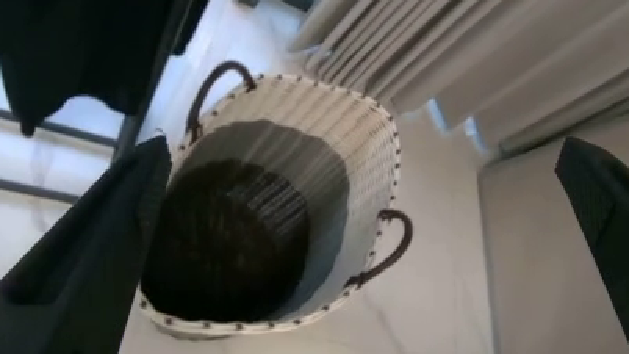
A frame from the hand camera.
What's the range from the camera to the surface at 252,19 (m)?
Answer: 1.40 m
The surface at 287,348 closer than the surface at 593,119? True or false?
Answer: true
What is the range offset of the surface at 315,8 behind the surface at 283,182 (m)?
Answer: 0.21 m
